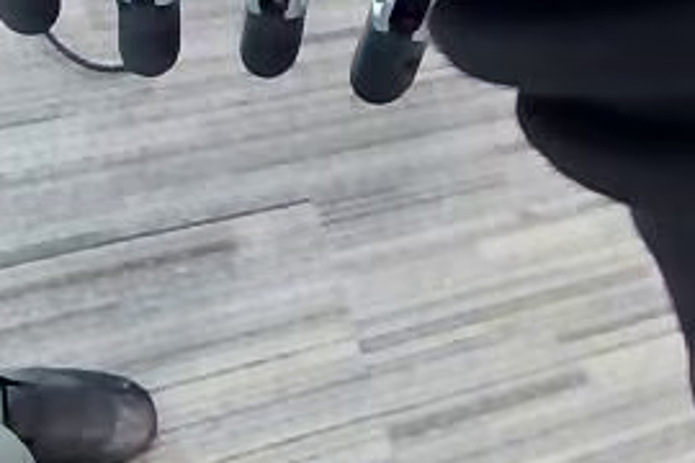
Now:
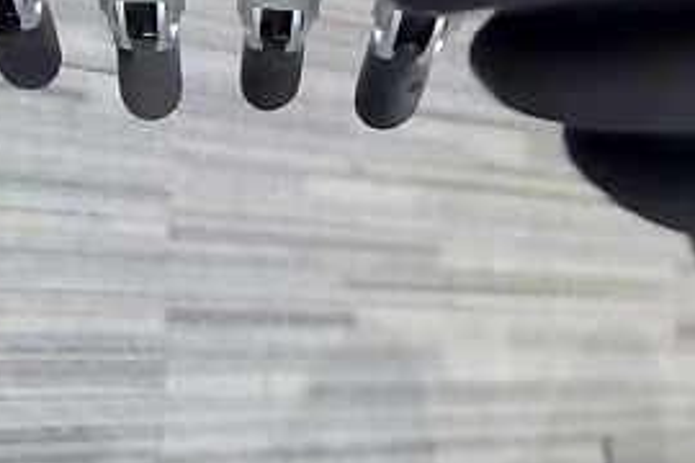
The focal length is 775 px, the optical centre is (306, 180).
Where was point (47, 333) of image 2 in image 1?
out of view
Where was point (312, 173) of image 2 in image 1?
[481, 237]
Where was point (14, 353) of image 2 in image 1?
out of view
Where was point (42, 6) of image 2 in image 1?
moved
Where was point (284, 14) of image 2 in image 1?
moved
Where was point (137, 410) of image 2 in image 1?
out of view
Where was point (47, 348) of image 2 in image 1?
out of view
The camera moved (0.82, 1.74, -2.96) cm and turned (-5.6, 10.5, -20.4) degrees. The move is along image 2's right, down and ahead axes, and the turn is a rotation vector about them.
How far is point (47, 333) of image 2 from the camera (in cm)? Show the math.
Same point in image 1: out of view, so can't triangulate
Estimated depth ≈ 59.9 cm
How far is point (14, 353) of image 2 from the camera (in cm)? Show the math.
Same point in image 1: out of view, so can't triangulate
Estimated depth ≈ 58.7 cm
